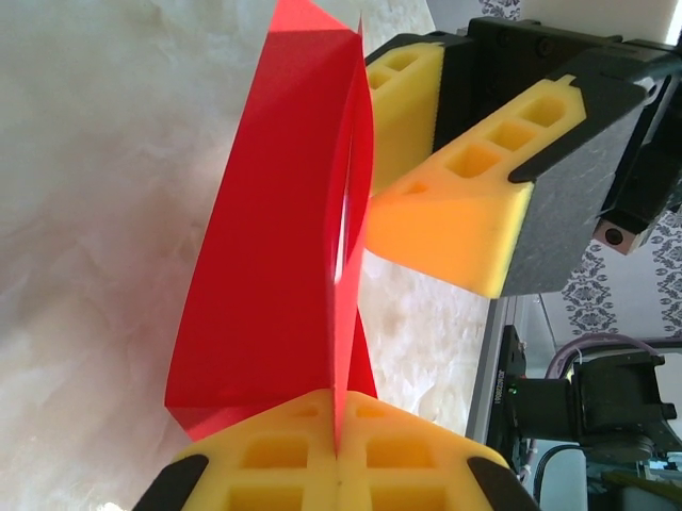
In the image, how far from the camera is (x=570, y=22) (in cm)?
11.6

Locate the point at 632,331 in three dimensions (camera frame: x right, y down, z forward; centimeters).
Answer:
(52.0, 12.7, 72.3)

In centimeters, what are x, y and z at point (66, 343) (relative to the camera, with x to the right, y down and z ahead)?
(-7.8, 2.5, 12.1)

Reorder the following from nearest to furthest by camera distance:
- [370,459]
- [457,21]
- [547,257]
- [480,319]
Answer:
[370,459] < [547,257] < [480,319] < [457,21]

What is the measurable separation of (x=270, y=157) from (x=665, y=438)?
41.8 cm

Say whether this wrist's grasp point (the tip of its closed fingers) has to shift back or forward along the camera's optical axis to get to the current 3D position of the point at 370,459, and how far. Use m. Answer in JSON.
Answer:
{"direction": "back", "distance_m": 0.028}

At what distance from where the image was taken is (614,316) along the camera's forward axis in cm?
71.5

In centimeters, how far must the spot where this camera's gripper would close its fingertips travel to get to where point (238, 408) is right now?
2.8

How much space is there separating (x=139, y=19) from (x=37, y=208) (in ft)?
0.276

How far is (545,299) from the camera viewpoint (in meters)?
0.728

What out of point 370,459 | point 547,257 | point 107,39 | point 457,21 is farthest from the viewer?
point 457,21

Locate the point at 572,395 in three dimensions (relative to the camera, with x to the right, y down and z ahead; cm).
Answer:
(22.1, 12.6, 38.4)

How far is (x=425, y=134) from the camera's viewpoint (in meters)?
0.135

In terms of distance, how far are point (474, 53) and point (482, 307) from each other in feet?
1.182

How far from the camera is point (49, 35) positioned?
5.07 inches

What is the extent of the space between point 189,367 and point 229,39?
0.158m

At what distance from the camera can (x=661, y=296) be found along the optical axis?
665mm

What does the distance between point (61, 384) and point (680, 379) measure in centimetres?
42.3

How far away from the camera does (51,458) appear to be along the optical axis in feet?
0.375

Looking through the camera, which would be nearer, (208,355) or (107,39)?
(208,355)

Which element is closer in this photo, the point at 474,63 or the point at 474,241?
the point at 474,241

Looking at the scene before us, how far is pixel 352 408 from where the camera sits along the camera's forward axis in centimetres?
8.0

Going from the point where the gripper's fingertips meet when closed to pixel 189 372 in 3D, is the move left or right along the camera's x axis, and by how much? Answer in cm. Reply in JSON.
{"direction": "left", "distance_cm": 3.7}

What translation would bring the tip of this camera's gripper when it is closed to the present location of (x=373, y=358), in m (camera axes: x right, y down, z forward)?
(0.023, 0.026, 0.162)

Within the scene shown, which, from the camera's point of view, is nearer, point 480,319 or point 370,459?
point 370,459

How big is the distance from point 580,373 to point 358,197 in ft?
1.273

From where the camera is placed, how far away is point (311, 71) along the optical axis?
4.45 inches
